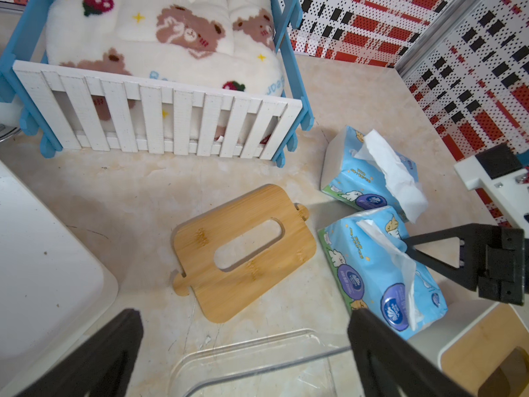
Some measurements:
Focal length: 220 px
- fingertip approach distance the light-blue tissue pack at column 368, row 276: 0.125 metres.
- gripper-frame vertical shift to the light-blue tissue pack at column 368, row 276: Down by 0.102 metres.
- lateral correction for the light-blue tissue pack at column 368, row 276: Right.
